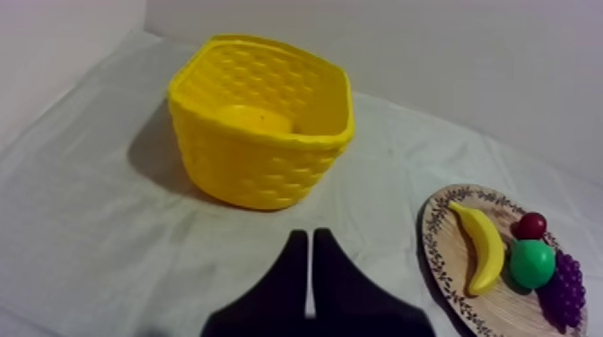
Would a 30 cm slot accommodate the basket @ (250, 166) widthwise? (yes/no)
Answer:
Yes.
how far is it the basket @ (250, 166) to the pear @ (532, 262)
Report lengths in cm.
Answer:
37 cm or so.
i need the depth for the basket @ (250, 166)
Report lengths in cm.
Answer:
It's about 32 cm away.
